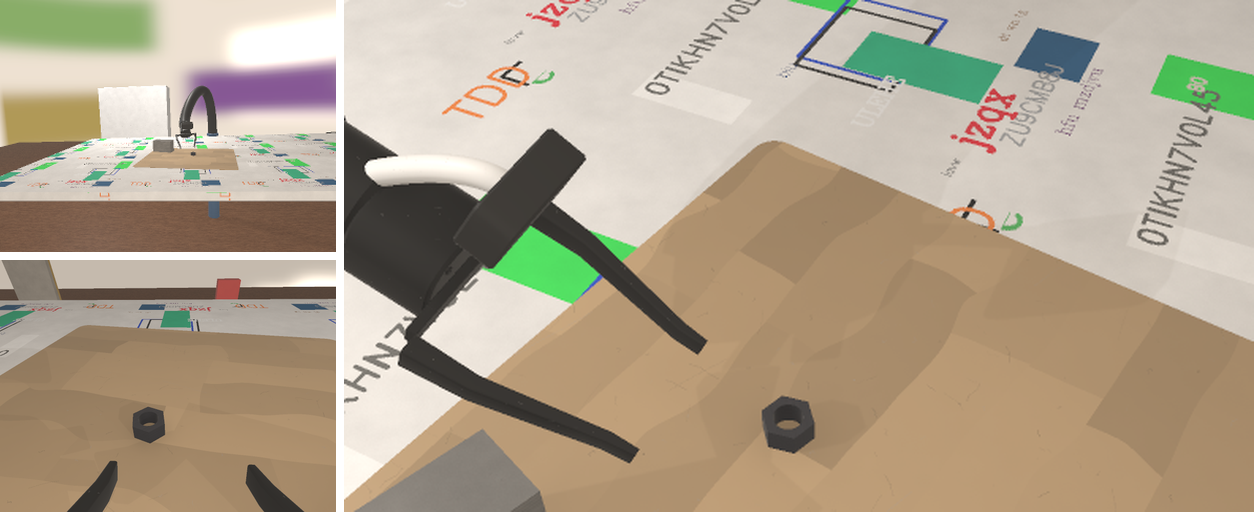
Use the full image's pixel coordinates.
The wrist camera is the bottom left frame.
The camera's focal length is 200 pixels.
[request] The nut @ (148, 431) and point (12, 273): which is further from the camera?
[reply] point (12, 273)
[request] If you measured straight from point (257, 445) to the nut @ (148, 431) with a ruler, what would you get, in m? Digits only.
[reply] 0.086
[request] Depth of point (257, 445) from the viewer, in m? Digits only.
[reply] 0.157
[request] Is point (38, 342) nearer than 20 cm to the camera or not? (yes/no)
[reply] No
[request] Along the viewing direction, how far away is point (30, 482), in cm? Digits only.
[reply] 13.6
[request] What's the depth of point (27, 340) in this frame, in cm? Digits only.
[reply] 34.1
